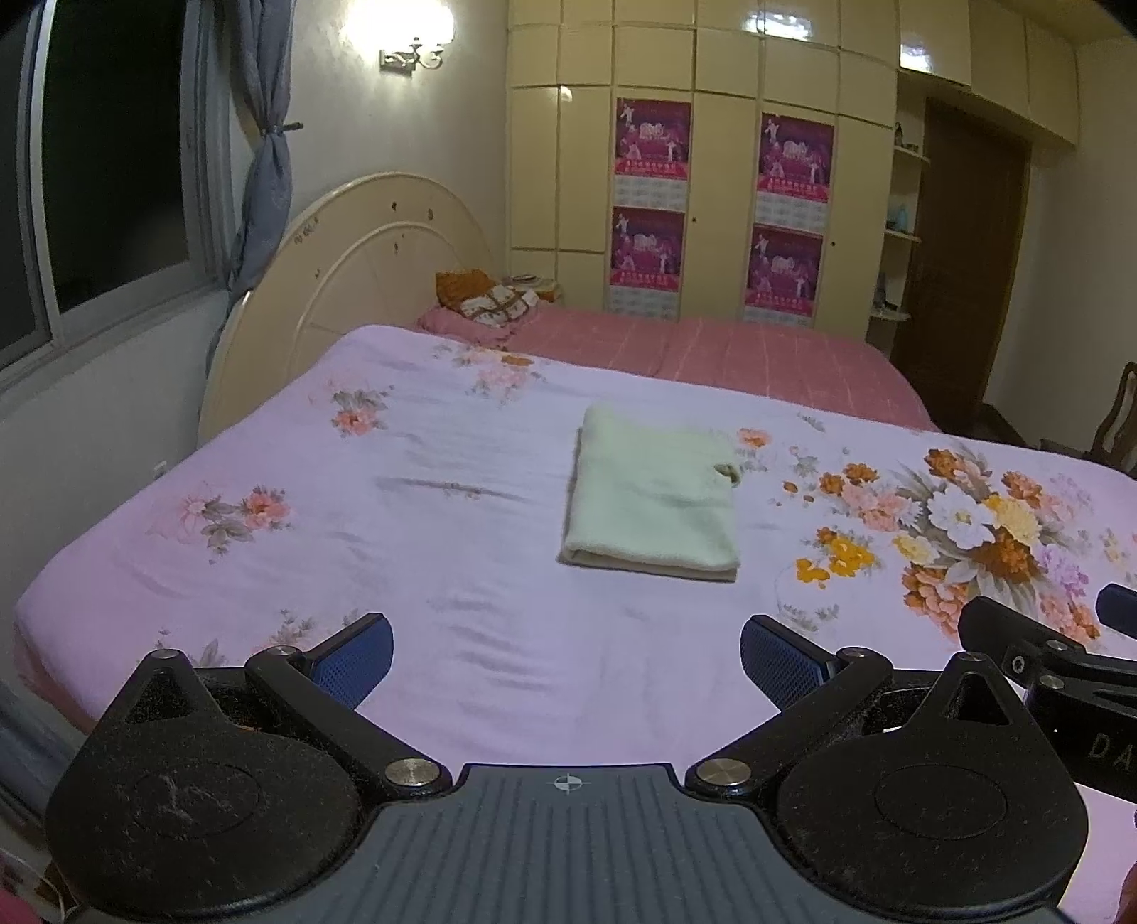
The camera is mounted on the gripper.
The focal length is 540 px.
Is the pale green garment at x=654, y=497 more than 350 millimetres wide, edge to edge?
nope
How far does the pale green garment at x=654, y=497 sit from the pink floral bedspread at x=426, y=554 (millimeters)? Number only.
257
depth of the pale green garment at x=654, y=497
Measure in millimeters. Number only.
597
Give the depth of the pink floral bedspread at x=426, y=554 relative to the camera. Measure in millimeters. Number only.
544
